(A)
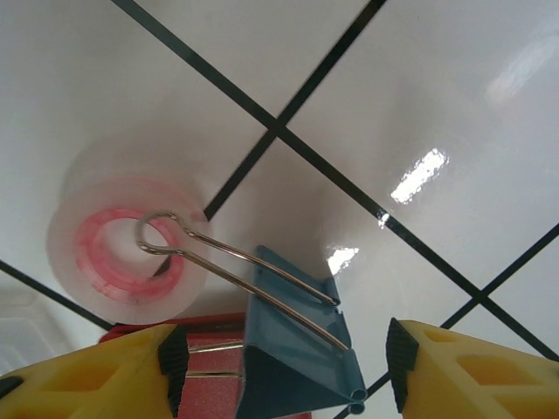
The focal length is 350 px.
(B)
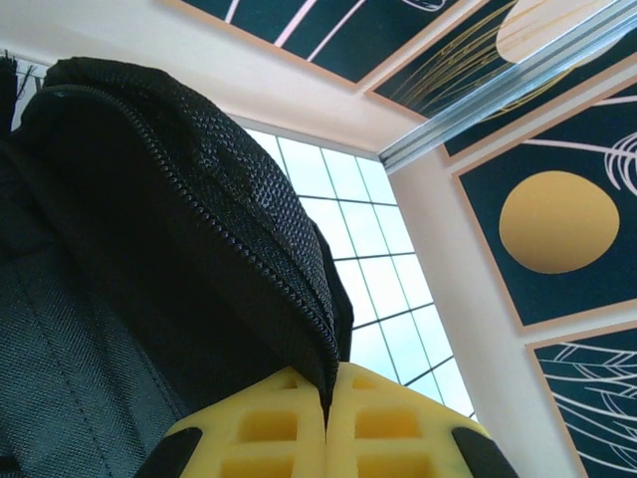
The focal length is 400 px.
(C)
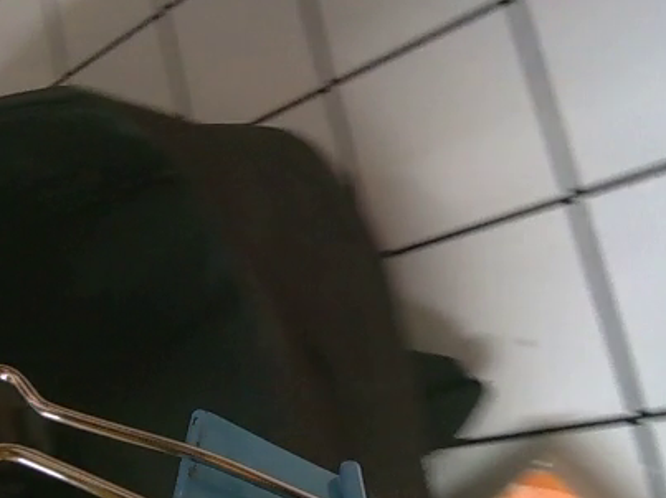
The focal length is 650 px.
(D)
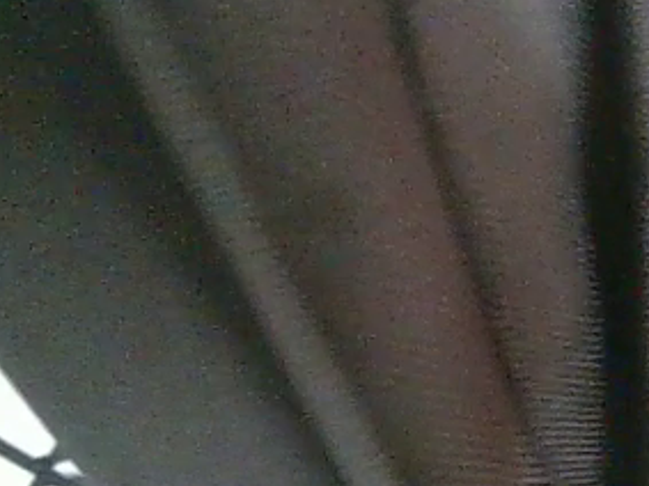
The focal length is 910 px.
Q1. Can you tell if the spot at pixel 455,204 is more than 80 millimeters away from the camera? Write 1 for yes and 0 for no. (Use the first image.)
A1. 1

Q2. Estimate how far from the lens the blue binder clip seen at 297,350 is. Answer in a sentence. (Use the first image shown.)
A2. It's roughly 94 millimeters from the lens.

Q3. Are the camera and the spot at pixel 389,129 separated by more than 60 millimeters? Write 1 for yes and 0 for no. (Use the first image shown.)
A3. 1

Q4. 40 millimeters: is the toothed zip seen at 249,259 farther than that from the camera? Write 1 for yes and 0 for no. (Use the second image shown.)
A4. 1

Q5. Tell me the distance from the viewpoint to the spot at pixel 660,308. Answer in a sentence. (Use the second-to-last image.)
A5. It's roughly 289 millimeters from the lens.

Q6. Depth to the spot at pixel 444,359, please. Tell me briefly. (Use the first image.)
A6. Roughly 68 millimeters from the viewpoint.

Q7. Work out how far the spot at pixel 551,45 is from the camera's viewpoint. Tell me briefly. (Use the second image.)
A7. 644 millimeters.

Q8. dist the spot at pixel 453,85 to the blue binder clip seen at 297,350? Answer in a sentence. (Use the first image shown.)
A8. That's roughly 91 millimeters.

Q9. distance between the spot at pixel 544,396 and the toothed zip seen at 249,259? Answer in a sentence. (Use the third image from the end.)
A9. I'd say 787 millimeters.

